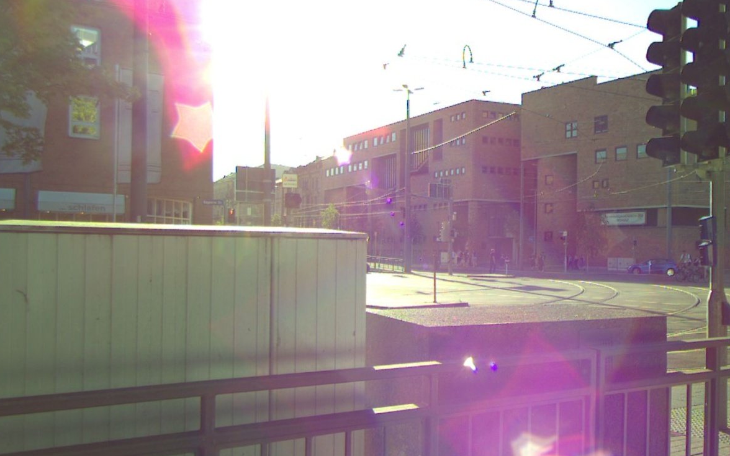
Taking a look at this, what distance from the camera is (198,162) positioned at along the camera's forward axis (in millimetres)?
28175

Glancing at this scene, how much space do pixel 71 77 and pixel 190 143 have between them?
14.9 m

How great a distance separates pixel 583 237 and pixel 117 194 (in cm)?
4711

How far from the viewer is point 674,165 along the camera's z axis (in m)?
5.08

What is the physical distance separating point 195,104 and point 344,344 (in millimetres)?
20833

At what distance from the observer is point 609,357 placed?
8634 mm

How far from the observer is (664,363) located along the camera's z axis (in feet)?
27.2

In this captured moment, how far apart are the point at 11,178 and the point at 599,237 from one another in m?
51.0

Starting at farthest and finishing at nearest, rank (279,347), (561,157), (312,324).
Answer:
(561,157) → (312,324) → (279,347)

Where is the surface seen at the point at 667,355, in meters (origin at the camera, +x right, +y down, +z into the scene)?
(4.49, 1.81, 8.70)

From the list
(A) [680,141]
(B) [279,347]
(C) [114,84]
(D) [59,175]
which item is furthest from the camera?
(D) [59,175]

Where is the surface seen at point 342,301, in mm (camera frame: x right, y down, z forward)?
(-650, 2135, 18579)

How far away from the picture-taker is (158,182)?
27.5 meters

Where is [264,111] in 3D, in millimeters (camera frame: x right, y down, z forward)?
(-5275, -5921, 33212)

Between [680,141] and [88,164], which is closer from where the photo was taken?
[680,141]

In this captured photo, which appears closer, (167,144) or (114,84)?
(114,84)

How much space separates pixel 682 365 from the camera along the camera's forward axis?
26.4 feet

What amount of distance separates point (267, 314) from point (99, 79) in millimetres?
6087

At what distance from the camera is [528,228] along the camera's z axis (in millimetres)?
68126

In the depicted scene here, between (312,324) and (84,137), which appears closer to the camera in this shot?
(312,324)

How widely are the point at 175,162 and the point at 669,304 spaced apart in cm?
2078

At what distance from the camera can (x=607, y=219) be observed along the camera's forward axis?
7050cm

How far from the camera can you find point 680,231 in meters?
59.6
